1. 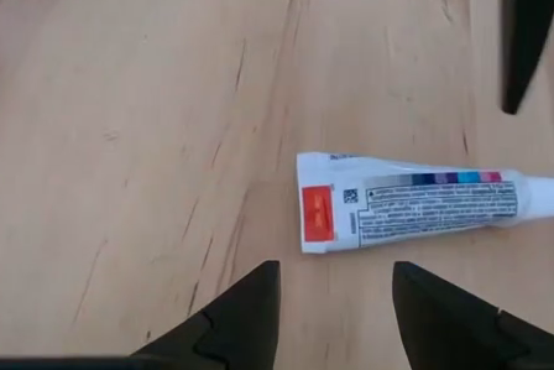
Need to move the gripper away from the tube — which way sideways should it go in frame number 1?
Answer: left
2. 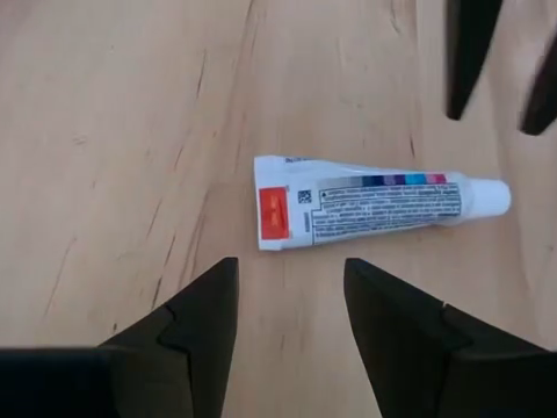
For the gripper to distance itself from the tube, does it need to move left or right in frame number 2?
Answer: left
